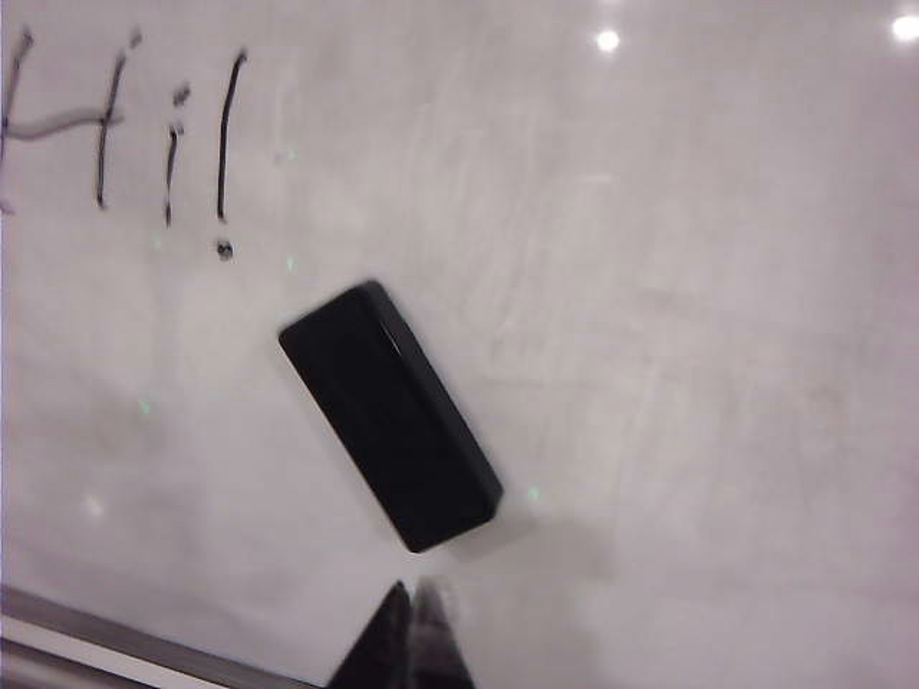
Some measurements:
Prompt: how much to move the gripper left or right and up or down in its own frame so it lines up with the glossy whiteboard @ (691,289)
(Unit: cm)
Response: 10.1 centimetres right, then 4.5 centimetres down

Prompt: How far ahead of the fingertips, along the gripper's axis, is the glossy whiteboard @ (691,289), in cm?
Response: 19.1 centimetres

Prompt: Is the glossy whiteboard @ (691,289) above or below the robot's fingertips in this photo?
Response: Above

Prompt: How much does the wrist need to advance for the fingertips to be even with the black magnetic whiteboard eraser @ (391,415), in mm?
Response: 171 millimetres

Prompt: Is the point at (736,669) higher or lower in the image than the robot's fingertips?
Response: Lower

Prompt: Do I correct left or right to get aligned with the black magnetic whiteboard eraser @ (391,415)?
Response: Left

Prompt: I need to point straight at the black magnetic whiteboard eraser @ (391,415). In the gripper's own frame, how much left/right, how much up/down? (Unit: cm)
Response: 2.9 centimetres left, then 10.0 centimetres down

